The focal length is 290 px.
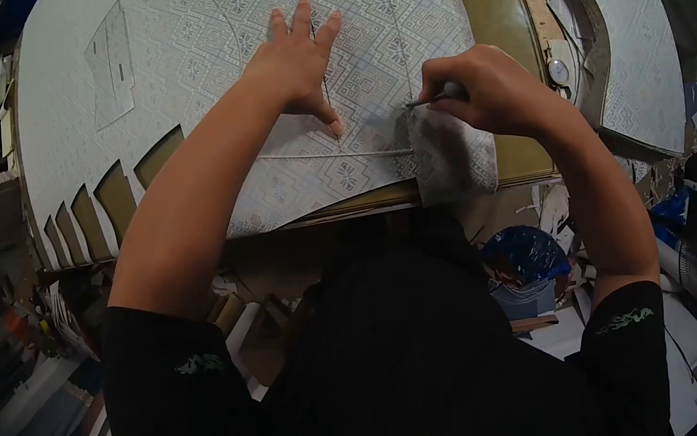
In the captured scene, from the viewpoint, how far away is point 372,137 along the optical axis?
1.147 feet

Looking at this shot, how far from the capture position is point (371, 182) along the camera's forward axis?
370 millimetres

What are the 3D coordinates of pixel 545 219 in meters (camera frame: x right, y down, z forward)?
(0.975, 0.006, 1.173)

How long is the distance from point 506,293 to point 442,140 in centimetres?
106.0

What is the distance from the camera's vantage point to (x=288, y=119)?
0.35 meters

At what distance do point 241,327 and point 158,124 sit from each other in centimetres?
124.8

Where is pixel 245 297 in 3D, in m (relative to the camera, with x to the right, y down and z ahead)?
(-0.638, 0.489, 1.642)

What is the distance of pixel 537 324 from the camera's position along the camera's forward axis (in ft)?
3.89

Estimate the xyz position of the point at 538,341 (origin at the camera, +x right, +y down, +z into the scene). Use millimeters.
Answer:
(1010, 660, 1172)

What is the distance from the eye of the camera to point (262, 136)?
0.764 feet

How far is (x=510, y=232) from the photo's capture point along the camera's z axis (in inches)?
46.76

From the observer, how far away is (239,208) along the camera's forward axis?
1.363 feet

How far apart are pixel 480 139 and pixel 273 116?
0.25 meters

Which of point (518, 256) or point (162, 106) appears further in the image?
point (518, 256)

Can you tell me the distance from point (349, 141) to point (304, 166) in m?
0.07

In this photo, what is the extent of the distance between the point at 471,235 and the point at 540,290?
43.1 centimetres

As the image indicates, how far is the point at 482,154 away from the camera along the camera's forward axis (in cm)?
33.1

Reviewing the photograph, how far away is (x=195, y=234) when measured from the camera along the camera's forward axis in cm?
18.5

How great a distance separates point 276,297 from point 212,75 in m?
1.40
